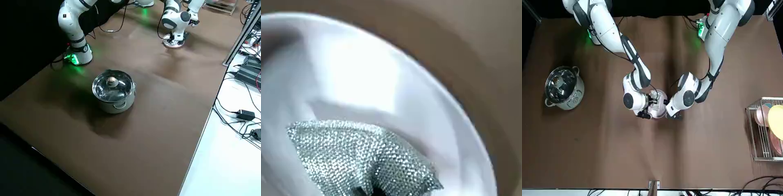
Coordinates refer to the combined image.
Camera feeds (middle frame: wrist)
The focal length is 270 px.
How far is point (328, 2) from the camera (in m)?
0.125
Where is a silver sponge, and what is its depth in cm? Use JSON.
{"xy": [365, 160], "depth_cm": 14.2}
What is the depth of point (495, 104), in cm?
11.8
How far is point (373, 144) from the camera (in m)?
0.139
